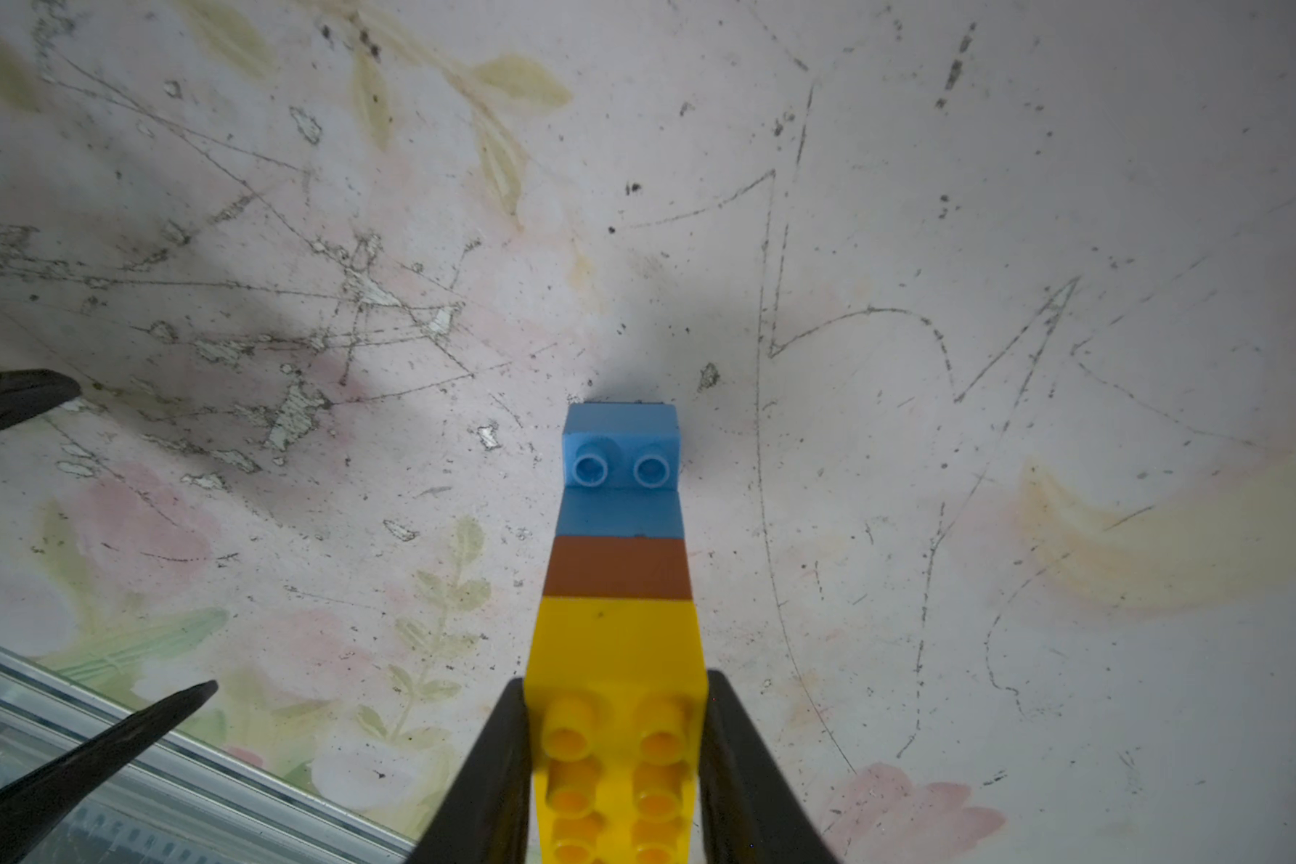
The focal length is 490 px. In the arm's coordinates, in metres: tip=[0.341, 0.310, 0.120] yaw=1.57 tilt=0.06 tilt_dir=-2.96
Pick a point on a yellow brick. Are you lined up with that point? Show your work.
Yellow brick: pixel (618, 648)
Spot straight below the gripper: (611, 706)
Offset right in the picture ≈ 0.001 m
Offset up in the picture ≈ 0.013 m
Picture right, in the arm's axes = (cos(yaw), sin(yaw)) = (cos(1.57), sin(1.57)) = (0.001, 1.000)
Picture up, in the arm's axes = (-sin(yaw), cos(yaw)) = (-1.000, 0.001)
Move = offset right × picture right + offset up × picture up = 0.001 × (0.001, 1.000) + 0.013 × (-1.000, 0.001) = (-0.013, 0.001) m
Goal = tip + move = (0.341, 0.310) + (-0.013, 0.001) = (0.328, 0.311) m
Length of the move = √((-0.013)² + 0.001²) = 0.013 m
Lined up (within 0.02 m)? 0.013 < 0.02, so yes
